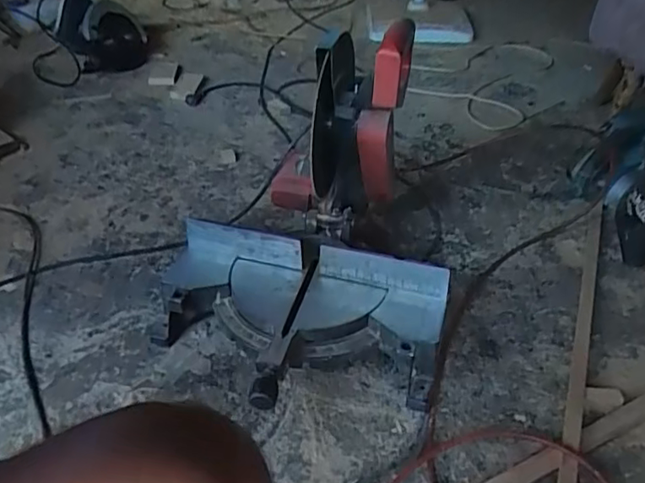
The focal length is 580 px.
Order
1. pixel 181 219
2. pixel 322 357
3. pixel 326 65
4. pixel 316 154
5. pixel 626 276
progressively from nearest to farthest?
1. pixel 326 65
2. pixel 322 357
3. pixel 316 154
4. pixel 626 276
5. pixel 181 219

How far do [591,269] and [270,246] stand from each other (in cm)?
60.8

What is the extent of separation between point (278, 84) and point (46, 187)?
0.645 metres

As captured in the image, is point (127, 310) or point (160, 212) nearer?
point (127, 310)

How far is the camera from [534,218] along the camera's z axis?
1.207 meters

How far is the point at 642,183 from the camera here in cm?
118.8

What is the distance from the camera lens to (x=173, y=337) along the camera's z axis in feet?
3.126

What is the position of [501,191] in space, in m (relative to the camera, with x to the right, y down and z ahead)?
(0.389, -0.109, 1.263)

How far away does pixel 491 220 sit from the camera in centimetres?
119.8

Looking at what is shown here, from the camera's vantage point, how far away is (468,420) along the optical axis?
845 millimetres

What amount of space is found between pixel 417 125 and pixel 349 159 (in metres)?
0.631

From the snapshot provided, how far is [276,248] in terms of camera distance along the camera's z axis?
933 millimetres

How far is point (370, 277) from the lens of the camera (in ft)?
3.002

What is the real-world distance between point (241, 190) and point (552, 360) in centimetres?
73.2

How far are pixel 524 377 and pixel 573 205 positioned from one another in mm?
480

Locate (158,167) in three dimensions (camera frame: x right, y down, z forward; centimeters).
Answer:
(-38.5, -17.3, 136.7)

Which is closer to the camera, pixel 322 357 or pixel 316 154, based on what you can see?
pixel 322 357

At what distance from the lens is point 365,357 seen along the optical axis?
2.982ft

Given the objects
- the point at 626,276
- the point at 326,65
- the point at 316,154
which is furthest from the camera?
the point at 626,276

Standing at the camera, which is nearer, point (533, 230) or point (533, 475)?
point (533, 475)

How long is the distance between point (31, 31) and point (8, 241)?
120.1 cm

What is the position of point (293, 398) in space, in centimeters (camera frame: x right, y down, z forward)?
(-4.4, 23.4, 87.1)

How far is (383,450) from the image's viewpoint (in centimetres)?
80.8
